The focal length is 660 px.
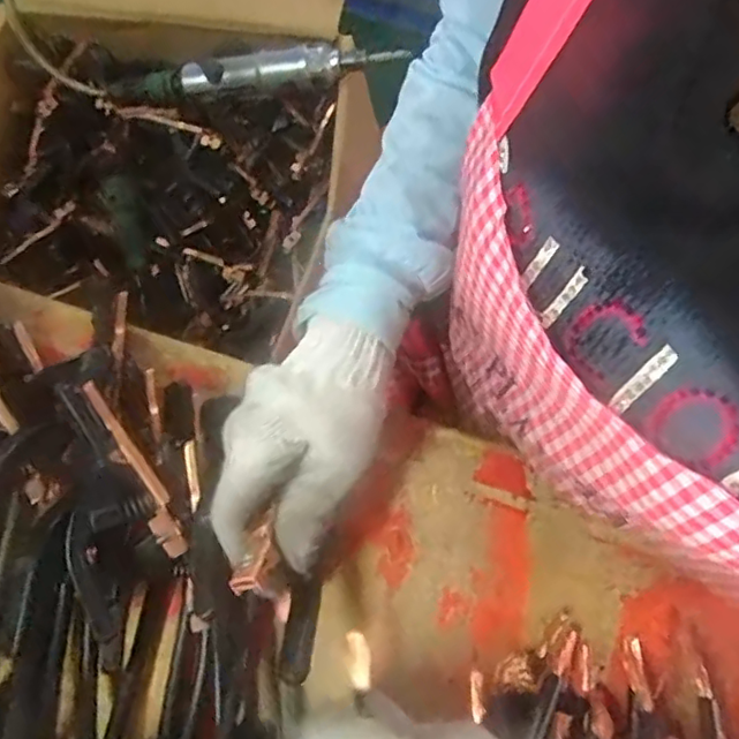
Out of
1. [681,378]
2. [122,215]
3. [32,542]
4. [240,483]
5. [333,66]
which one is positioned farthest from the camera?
[122,215]

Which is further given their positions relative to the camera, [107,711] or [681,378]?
[107,711]

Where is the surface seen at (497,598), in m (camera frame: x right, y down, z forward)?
(0.070, 0.125, 0.367)

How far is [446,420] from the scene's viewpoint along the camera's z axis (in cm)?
48.8

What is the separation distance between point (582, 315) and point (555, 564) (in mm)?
178

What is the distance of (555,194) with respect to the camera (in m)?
0.24

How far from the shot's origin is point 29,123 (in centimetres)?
67.2

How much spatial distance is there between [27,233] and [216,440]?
425 millimetres

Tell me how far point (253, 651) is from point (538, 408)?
0.20 meters

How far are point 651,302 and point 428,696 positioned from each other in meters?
0.24

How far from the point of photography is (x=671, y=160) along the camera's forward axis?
205mm

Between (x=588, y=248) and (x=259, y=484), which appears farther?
(x=259, y=484)

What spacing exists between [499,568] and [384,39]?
1133 mm

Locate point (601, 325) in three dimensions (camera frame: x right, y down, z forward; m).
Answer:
(0.086, -0.016, 0.247)

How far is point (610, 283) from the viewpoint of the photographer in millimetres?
238

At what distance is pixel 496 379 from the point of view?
351mm

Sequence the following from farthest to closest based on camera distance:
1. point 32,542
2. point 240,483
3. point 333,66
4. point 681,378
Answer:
point 333,66
point 32,542
point 240,483
point 681,378

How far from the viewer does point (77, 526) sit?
0.31m

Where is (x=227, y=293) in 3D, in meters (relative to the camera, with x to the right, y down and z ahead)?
(-0.147, -0.079, 0.675)

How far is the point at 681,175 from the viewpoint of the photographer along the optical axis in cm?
20.3

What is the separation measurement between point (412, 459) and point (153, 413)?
15.1cm

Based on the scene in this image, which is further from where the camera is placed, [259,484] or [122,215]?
[122,215]

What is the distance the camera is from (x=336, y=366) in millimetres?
326
